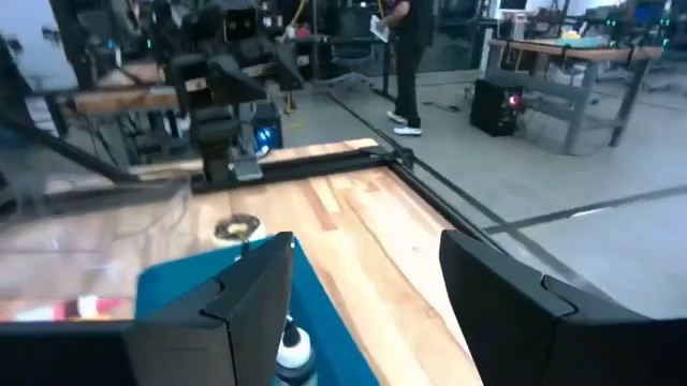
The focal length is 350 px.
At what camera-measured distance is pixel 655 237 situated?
6.503ft

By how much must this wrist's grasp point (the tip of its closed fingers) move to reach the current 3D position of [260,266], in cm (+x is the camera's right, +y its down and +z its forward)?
(-2.9, -0.1, -3.1)

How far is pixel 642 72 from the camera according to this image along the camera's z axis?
9.774 feet

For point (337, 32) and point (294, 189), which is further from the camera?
point (337, 32)

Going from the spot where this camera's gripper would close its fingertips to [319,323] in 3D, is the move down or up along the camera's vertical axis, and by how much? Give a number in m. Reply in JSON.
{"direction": "down", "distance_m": 0.130}

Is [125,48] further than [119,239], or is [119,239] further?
[125,48]

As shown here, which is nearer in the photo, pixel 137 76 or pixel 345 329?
pixel 345 329

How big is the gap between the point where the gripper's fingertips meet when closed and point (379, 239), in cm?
45.3

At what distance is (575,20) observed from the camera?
3412mm

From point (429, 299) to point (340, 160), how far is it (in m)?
0.435

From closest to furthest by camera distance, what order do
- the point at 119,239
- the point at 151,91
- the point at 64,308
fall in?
the point at 64,308 < the point at 119,239 < the point at 151,91

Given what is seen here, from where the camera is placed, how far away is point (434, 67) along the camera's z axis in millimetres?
5452

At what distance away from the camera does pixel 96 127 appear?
1.559 meters

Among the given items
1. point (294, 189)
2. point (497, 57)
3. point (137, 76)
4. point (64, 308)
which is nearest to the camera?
point (64, 308)

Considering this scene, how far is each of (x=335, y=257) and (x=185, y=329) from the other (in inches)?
18.92

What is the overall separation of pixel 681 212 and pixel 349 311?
110.19 inches

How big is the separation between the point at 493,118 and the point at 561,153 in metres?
0.721

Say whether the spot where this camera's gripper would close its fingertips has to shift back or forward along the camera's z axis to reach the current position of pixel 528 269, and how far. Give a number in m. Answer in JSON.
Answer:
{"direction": "back", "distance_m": 0.031}

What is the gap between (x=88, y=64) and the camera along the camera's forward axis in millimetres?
1581

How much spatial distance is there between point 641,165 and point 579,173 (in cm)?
59.8

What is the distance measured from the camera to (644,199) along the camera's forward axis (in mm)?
2357

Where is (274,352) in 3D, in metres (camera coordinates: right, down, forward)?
(-0.016, 0.039, 0.083)

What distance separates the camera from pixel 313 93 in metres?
5.073

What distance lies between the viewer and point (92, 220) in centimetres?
61.3

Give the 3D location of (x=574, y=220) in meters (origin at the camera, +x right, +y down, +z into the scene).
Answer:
(1.451, 0.192, 2.148)

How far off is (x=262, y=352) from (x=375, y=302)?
38.4cm

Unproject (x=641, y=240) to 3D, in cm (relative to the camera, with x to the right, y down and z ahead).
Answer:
(170.3, 29.2, 195.4)
